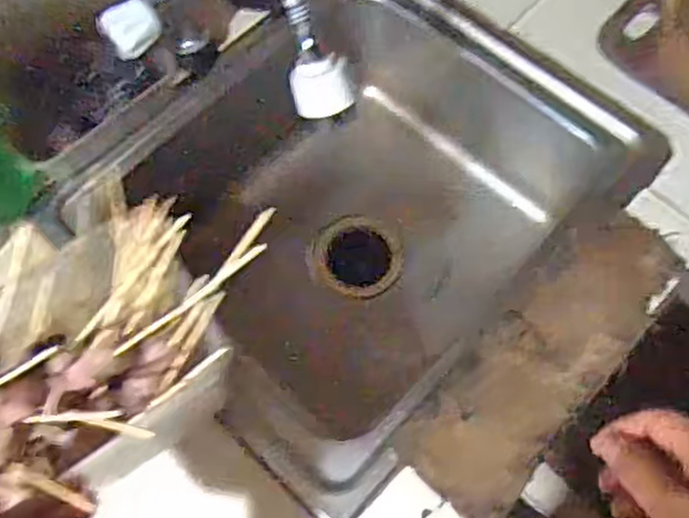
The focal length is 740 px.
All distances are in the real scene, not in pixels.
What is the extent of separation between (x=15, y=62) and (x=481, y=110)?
49.4 cm

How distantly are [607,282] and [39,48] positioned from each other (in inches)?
21.23

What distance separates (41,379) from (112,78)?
0.324 meters

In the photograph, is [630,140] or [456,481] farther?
[630,140]

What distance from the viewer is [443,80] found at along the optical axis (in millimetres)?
872

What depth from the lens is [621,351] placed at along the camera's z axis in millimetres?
630

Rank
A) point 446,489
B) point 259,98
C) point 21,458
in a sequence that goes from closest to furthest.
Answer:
point 21,458, point 446,489, point 259,98

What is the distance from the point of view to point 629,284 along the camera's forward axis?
2.095ft

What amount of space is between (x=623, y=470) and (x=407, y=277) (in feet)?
1.474

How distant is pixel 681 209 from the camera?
0.678 meters

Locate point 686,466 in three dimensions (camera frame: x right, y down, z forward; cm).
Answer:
(19.0, 11.4, 40.5)

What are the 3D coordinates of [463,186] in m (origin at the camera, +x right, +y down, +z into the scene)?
(0.144, -0.088, 0.877)

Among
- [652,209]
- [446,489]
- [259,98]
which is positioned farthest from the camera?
[259,98]

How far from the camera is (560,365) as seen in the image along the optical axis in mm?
622

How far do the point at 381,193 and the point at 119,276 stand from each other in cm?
31.4

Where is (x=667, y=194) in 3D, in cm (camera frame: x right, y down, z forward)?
(30.9, -6.2, 68.5)

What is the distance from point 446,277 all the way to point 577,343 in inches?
9.70

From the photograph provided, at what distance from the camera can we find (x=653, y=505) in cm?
40.1

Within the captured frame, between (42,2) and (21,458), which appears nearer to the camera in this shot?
(21,458)

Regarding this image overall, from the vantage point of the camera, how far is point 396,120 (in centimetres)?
90.7

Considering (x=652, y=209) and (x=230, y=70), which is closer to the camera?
(x=652, y=209)

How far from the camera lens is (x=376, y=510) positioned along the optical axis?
58.4 cm

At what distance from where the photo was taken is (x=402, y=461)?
595 millimetres
